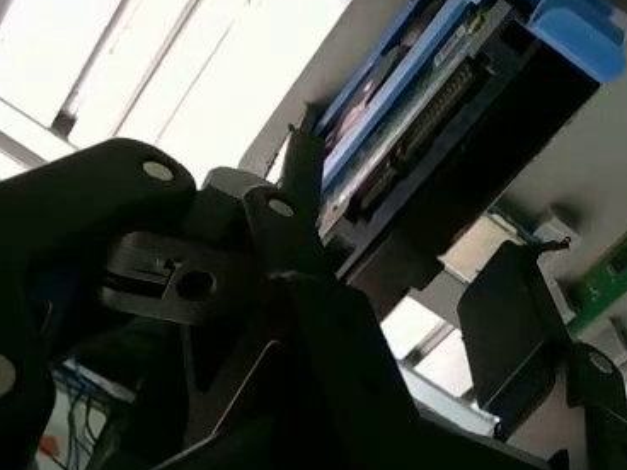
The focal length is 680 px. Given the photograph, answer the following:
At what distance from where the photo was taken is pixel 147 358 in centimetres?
128.8

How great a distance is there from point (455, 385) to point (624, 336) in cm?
8.7

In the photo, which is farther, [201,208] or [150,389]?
[150,389]

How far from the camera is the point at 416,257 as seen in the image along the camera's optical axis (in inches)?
5.44

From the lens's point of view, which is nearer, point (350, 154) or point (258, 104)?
point (350, 154)

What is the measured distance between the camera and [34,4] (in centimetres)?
27.7

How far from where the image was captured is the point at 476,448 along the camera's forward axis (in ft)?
0.281

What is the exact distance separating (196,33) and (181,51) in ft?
0.034

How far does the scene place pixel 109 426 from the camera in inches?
47.32

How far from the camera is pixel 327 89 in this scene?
0.899 feet

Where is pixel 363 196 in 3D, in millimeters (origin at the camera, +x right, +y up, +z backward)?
(10, 8, -136)

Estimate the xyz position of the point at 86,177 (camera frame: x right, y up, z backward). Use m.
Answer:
(-0.033, 0.008, -0.099)

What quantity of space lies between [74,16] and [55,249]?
0.221 meters

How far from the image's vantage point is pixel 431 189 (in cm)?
13.1

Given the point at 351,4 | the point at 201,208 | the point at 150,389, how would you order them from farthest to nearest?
the point at 150,389 > the point at 351,4 > the point at 201,208

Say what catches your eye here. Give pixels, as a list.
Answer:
- disk (440, 58)

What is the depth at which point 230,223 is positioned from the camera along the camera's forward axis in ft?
0.374

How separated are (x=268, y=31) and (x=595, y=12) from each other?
179 mm
